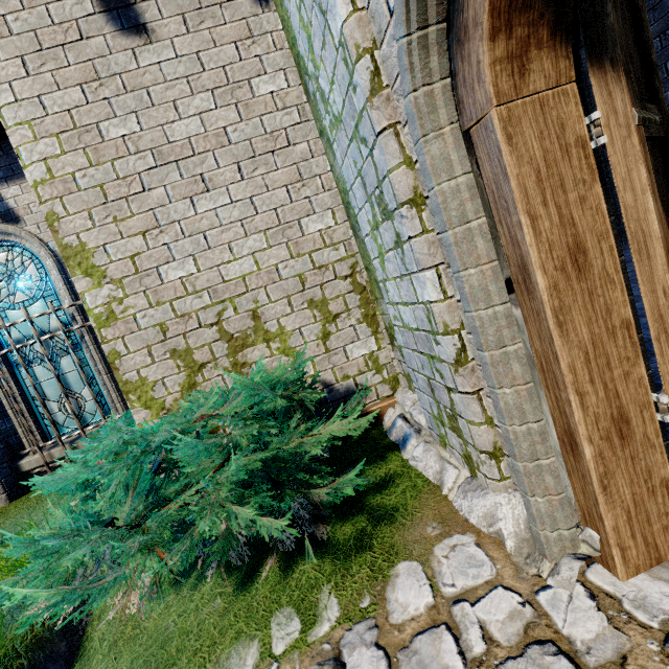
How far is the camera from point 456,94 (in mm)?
1341

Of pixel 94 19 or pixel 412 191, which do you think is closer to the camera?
pixel 412 191

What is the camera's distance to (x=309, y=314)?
383 centimetres

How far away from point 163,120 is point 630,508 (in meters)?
4.71

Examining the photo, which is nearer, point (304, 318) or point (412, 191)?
point (412, 191)

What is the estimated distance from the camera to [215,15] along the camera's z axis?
3451mm

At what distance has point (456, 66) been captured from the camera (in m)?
1.29

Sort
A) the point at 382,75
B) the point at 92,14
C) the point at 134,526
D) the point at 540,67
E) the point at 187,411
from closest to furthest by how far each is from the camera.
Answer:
the point at 540,67 → the point at 382,75 → the point at 134,526 → the point at 187,411 → the point at 92,14

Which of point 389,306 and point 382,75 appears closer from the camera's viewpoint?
point 382,75

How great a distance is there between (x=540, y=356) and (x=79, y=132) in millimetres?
4497

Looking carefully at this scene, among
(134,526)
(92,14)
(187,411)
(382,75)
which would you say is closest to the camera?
(382,75)

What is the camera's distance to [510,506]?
6.21 ft

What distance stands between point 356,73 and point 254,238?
2202 millimetres

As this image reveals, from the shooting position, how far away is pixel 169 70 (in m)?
3.44

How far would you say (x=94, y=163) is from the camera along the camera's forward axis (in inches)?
134

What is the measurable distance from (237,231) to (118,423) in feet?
8.82

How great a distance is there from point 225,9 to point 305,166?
1.73m

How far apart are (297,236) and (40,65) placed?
295 centimetres

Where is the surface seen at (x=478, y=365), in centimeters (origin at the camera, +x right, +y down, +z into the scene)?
(80, 17, 186)

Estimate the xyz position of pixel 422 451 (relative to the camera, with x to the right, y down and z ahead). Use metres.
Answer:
(0.75, 0.98, 2.83)

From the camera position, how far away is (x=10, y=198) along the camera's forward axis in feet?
19.5

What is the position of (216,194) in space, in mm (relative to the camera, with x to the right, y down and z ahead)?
(-1263, -1499, 3594)

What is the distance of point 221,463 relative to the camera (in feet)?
8.03
